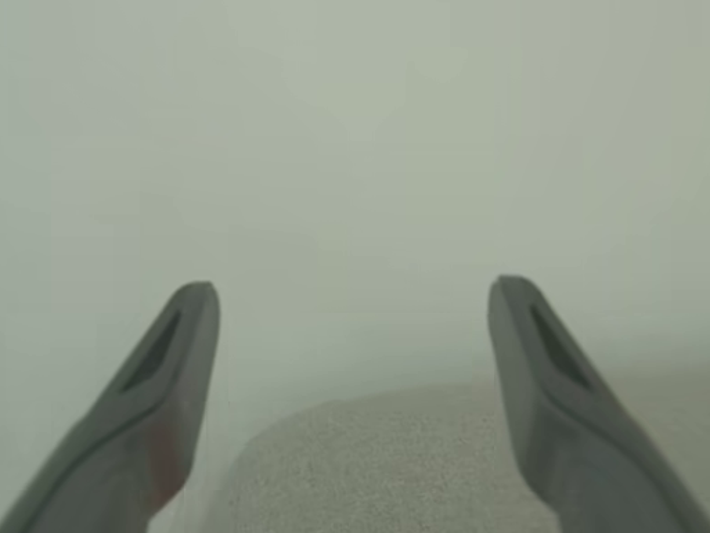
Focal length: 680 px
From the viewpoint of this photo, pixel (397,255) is 50 centimetres away.
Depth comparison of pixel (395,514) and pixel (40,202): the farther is pixel (40,202).
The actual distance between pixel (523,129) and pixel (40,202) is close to 33 centimetres.
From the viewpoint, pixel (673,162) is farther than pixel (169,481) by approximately 40 centimetres.
